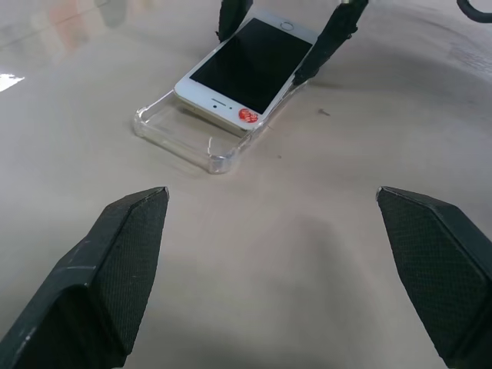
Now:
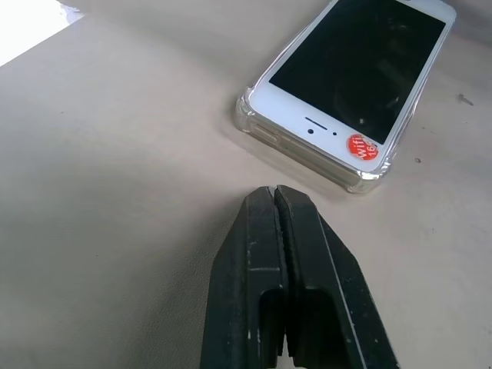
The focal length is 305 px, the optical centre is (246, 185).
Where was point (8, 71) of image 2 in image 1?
out of view
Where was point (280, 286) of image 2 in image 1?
on the gripper
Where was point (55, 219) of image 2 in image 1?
out of view
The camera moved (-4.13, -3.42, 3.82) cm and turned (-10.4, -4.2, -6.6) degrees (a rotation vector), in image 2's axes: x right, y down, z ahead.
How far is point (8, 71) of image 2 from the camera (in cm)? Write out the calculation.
Same point in image 1: out of view, so can't triangulate
Depth by eye ≈ 12.3 cm
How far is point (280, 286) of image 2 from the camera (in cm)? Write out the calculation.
Same point in image 1: it moves with the camera, so can't triangulate
Depth by eye ≈ 5.7 cm
